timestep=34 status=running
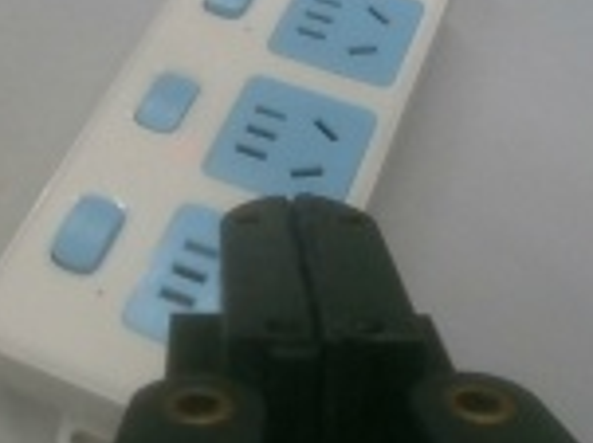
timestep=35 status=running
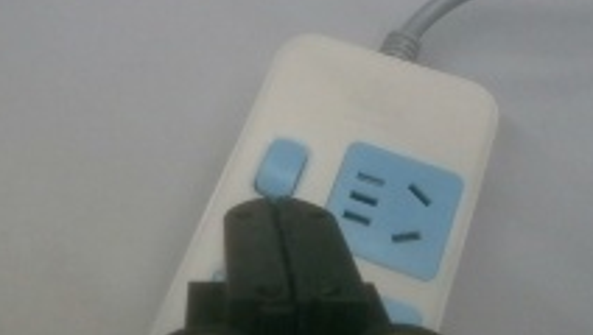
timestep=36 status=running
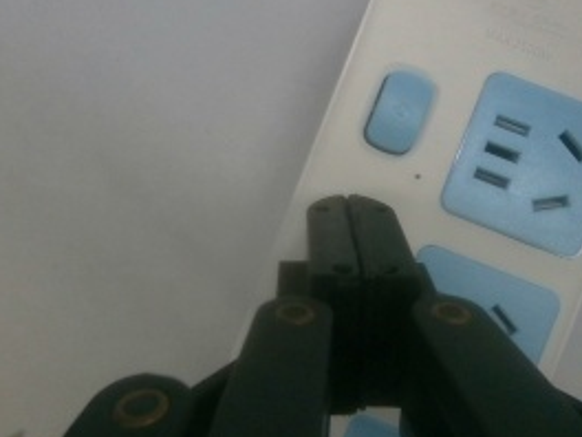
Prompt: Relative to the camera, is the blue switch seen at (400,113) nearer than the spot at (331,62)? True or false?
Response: True

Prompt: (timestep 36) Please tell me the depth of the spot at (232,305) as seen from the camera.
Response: 145 millimetres

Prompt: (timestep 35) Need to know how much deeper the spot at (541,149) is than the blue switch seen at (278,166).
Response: 45 millimetres

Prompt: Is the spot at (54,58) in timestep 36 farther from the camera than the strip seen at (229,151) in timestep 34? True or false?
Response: False

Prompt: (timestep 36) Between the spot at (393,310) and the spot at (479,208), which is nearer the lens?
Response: The spot at (393,310)

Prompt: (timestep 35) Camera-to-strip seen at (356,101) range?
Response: 191 millimetres

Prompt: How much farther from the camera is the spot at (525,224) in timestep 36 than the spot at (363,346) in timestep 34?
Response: 25 millimetres

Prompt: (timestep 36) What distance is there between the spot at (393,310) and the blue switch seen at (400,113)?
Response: 51 millimetres

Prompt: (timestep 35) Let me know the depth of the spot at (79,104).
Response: 217 millimetres

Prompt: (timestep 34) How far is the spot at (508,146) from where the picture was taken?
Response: 251 millimetres

